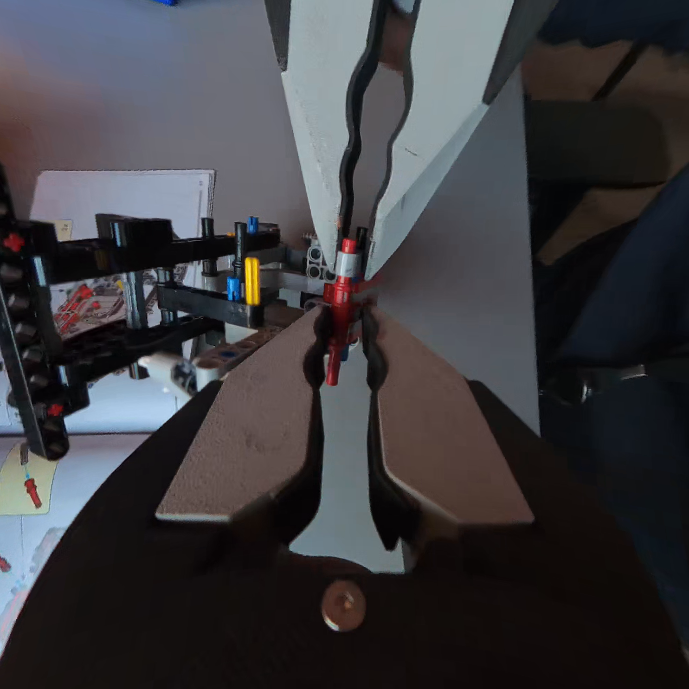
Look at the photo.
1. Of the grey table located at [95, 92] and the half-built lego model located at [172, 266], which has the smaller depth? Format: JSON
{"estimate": "half-built lego model"}
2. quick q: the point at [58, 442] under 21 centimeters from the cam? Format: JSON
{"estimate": true}
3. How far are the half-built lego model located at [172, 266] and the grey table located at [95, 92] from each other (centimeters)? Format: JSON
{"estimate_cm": 27.4}
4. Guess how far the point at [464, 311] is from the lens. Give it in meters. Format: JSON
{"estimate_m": 0.257}
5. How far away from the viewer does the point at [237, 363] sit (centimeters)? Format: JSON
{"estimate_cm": 10.8}
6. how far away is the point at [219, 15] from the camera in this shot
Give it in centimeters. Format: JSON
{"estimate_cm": 32.1}
